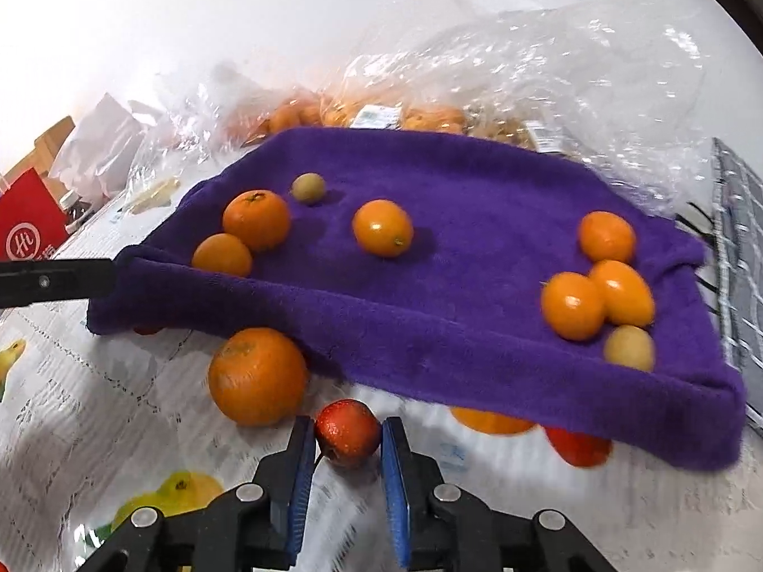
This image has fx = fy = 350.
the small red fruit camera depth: 110 millimeters
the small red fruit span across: 23 millimeters
